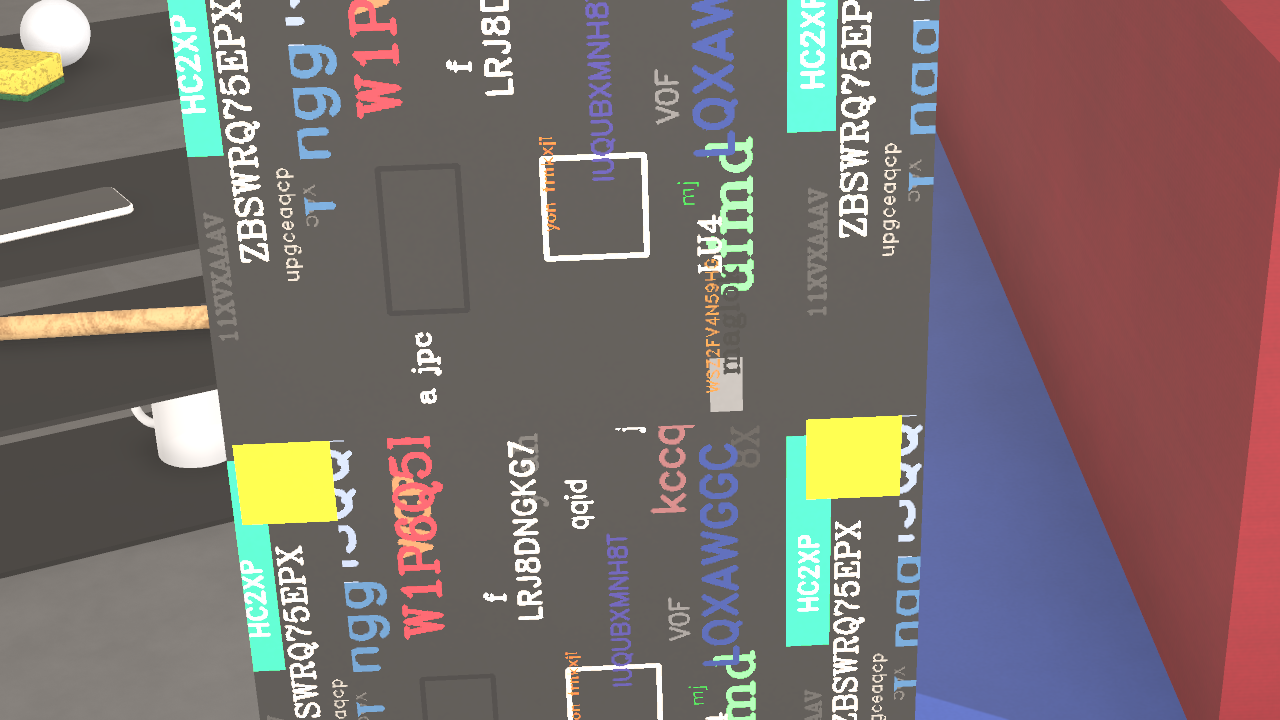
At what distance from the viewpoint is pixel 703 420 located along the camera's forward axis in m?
0.270

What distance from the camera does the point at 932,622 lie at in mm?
387

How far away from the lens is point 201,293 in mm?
2321

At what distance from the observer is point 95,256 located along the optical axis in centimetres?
202.5

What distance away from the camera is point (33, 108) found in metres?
1.953

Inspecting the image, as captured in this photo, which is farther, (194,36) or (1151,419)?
(1151,419)

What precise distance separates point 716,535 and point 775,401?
0.83 inches

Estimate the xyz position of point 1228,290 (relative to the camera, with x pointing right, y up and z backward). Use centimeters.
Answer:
(9.1, 1.1, -32.5)

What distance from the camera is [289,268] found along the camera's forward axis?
10.19 inches

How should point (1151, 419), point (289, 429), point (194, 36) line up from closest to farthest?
point (194, 36), point (289, 429), point (1151, 419)

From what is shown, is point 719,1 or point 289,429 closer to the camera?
point 719,1

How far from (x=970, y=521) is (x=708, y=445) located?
0.525ft

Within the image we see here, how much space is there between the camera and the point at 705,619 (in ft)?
0.930

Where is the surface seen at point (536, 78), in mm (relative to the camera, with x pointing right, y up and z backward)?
(-12, 33, -250)

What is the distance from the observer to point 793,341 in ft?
0.873

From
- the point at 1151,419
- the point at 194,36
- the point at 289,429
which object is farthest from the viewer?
the point at 1151,419

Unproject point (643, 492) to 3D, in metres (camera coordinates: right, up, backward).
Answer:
(0.000, -0.017, -0.275)

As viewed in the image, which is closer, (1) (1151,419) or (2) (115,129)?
(1) (1151,419)

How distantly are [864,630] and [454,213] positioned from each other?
0.081 meters

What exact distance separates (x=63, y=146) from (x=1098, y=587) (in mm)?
3039

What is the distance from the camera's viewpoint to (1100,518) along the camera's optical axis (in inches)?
16.52

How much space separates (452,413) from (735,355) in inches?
1.45

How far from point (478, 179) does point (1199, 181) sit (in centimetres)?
13.9
